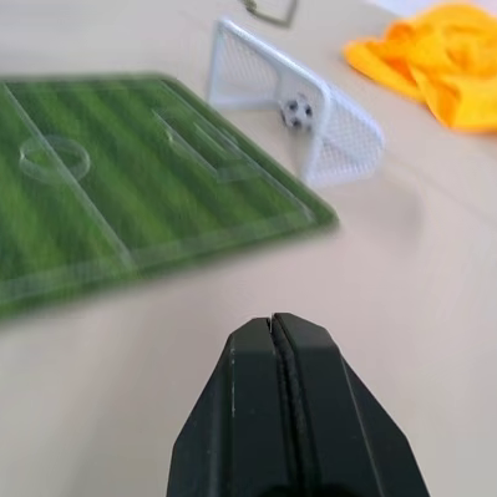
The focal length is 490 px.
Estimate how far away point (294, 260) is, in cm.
24.7
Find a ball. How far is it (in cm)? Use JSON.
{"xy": [297, 108], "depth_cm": 34.6}
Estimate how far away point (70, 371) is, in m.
0.17
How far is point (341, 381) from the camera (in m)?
0.07
